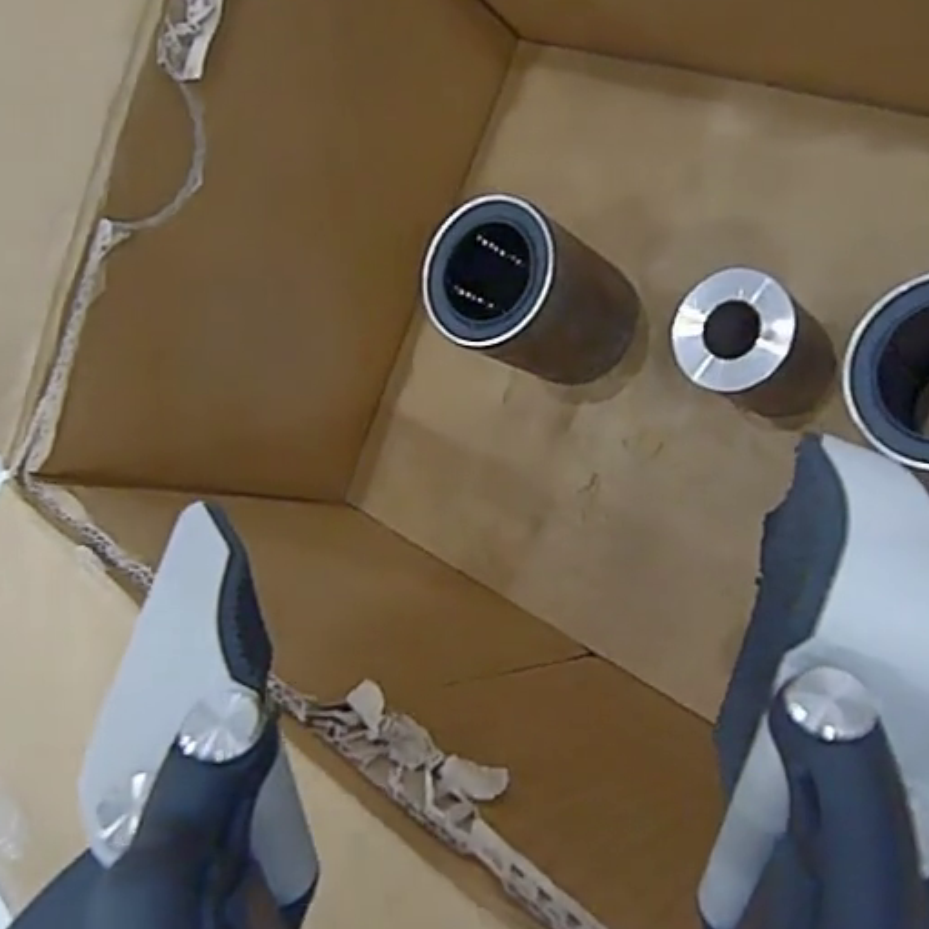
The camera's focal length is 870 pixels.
<question>Let's figure out how wide the dark cylinder at (579, 322) is. Use a full sentence.</question>
<answer>A grasp on the dark cylinder at (579, 322) requires a jaw opening of about 1.8 inches.</answer>
<question>What size is the dark cylinder at (579, 322) along its longest edge? Use a full sentence.</question>
<answer>The real-world length of the dark cylinder at (579, 322) comes to approximately 3.2 inches.</answer>
<question>What's the camera depth reading for the dark cylinder at (579, 322)? Use a full sentence.</question>
<answer>The dark cylinder at (579, 322) appears at a camera distance of 11.5 inches.</answer>
